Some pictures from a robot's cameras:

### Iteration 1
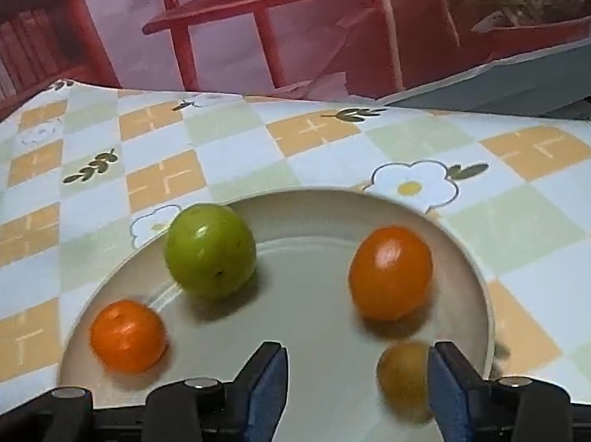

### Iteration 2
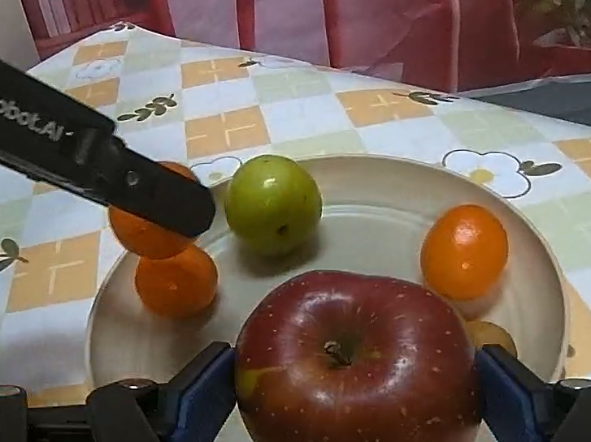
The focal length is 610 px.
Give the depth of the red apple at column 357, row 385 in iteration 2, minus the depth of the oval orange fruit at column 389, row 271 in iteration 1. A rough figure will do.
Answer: -14 cm
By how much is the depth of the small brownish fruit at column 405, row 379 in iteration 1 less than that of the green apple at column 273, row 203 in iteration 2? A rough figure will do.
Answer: 5 cm
